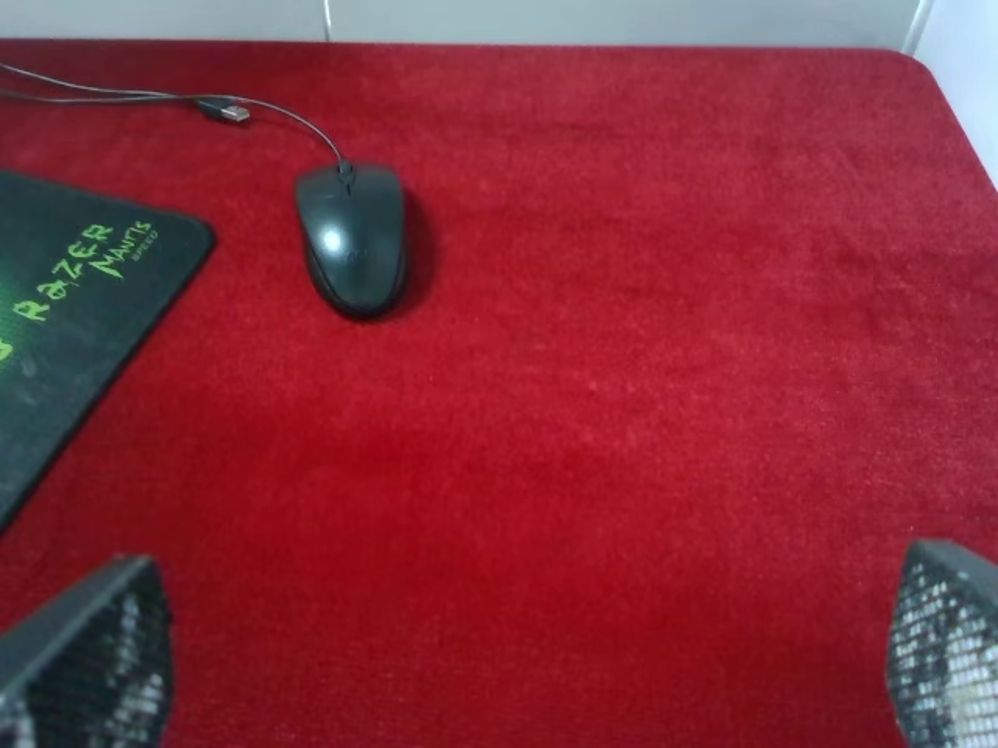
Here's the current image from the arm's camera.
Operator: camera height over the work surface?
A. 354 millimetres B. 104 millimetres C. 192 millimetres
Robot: A.
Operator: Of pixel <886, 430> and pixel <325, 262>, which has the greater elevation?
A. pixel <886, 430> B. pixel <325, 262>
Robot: B.
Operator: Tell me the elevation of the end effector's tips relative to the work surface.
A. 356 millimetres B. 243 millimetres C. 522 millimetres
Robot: B.
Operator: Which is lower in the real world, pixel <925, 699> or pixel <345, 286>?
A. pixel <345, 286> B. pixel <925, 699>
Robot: A.
